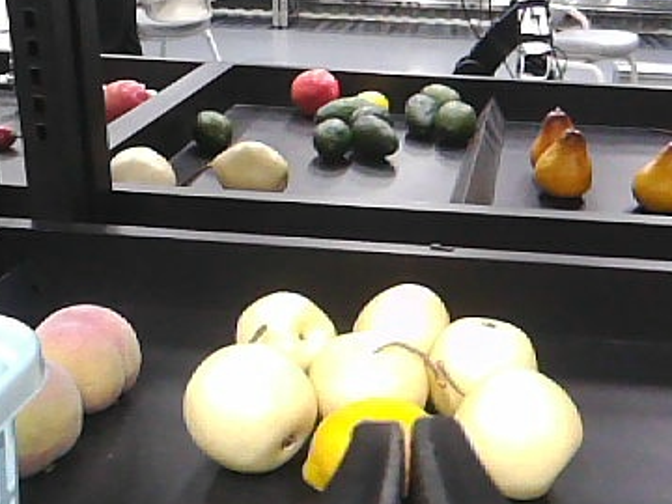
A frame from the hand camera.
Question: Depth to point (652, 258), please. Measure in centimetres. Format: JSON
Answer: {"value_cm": 87.8}

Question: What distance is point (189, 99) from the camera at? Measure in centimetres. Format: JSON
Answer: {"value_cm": 135.1}

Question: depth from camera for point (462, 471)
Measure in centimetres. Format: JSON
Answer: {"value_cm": 10.1}

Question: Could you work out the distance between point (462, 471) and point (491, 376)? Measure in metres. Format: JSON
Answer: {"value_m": 0.506}

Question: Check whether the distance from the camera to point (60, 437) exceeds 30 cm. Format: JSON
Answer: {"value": true}

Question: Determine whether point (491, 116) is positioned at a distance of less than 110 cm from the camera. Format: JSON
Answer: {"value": false}

